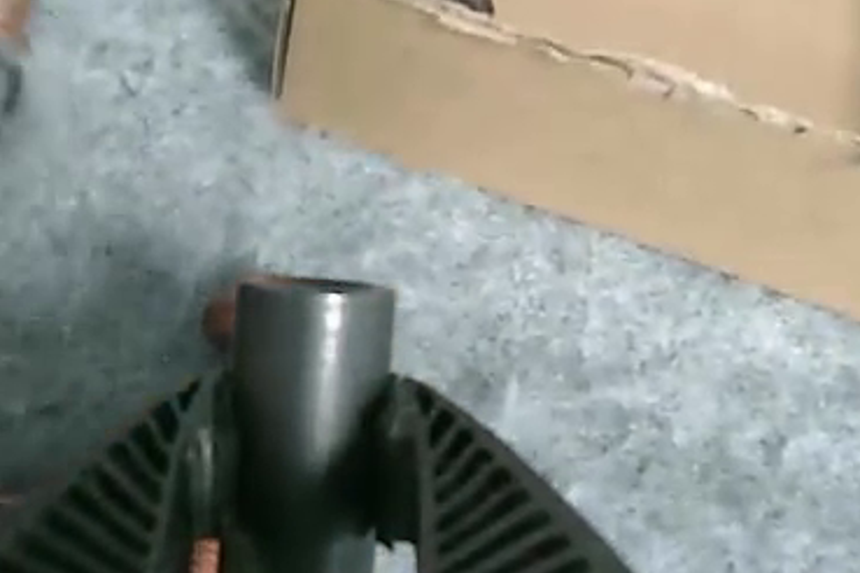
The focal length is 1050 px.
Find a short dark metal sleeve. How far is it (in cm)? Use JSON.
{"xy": [311, 369], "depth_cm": 11.7}
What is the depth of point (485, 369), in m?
0.20
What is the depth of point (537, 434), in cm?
19.2
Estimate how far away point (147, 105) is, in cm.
21.4
